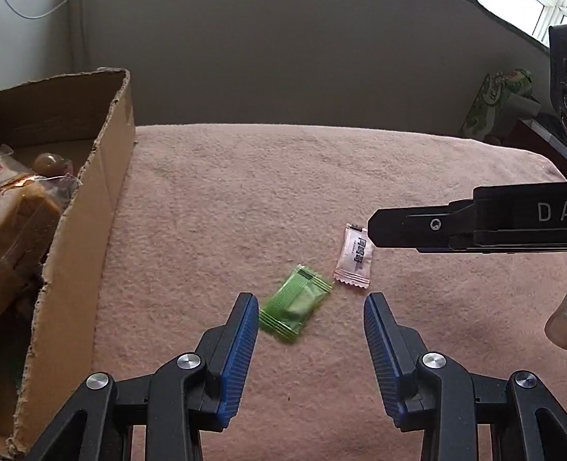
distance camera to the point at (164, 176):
224 mm
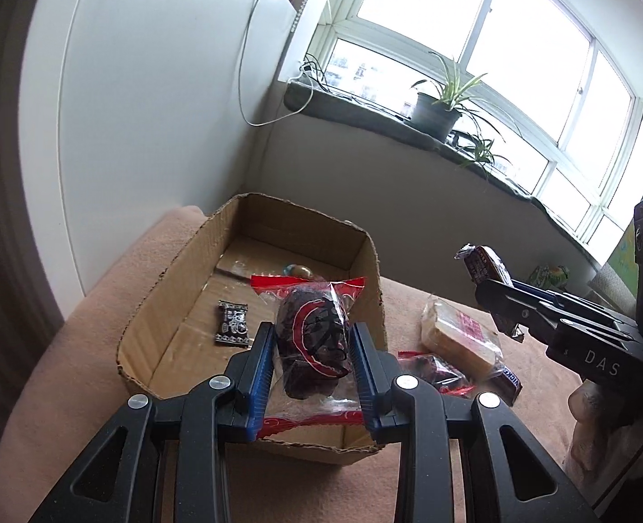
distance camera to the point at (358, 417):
92 mm
